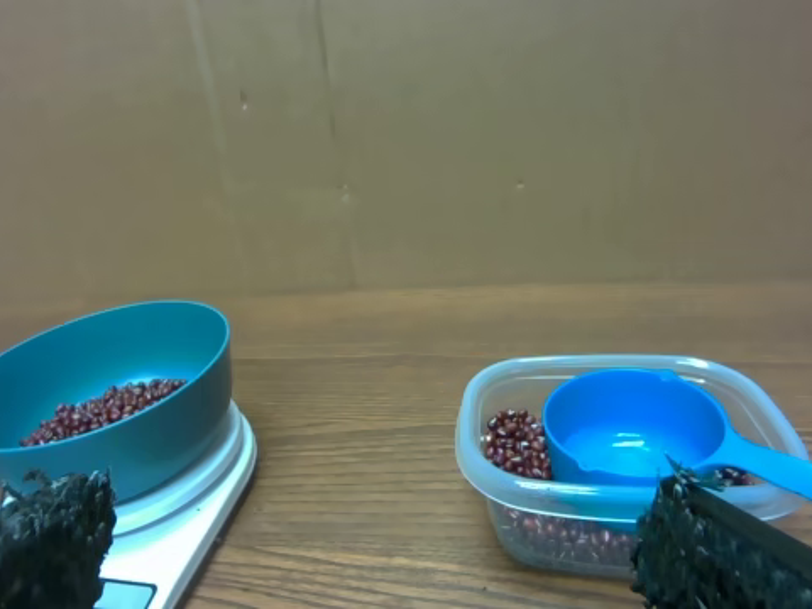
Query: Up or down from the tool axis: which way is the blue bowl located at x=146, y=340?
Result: Down.
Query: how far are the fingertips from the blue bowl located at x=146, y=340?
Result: 37.3 centimetres.
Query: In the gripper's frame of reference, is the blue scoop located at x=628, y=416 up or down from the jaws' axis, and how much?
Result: Down by 12.2 centimetres.
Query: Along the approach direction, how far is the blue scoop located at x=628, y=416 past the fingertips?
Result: 19.2 centimetres.
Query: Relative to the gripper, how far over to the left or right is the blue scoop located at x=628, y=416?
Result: Right by 14.1 centimetres.
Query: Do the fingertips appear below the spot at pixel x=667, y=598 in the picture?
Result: No.
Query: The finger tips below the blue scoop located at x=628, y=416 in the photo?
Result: Yes.
